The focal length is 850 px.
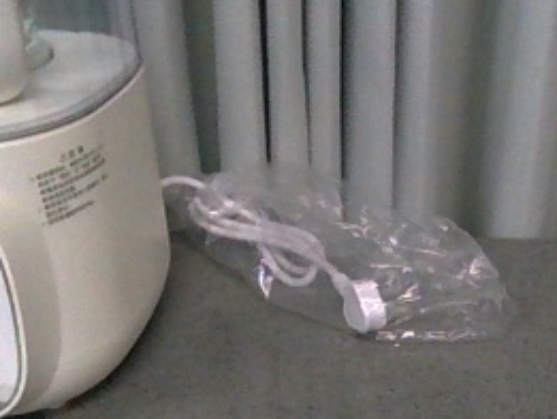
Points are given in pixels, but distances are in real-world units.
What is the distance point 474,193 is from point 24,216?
0.395 m

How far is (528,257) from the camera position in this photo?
2.062 feet

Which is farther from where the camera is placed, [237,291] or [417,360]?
[237,291]

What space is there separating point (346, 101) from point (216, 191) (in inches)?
4.59

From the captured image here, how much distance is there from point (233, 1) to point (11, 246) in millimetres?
277

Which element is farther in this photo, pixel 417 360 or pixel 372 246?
pixel 372 246

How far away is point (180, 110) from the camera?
25.20 inches

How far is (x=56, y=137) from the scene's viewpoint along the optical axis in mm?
402

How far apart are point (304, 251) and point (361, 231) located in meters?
0.042

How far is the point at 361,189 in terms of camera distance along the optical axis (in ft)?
2.125

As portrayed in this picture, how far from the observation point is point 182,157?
0.657 meters

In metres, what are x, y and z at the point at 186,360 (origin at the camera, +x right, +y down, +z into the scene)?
(-0.056, 0.092, 0.518)

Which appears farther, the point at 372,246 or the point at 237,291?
the point at 237,291

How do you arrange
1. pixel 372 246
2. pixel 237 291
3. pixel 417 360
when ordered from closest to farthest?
pixel 417 360, pixel 372 246, pixel 237 291

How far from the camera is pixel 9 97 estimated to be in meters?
0.406

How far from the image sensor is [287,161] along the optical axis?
65.3 centimetres

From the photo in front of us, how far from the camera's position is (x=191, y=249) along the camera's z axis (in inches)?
25.74

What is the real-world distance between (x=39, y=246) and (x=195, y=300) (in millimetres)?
190

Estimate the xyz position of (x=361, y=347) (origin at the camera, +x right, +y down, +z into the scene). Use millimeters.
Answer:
(52, 86, 525)

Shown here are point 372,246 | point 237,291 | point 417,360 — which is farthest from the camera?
point 237,291

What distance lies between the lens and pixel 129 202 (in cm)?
46.6

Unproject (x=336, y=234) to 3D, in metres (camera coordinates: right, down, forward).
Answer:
(0.039, 0.017, 0.576)

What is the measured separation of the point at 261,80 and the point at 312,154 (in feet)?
0.224
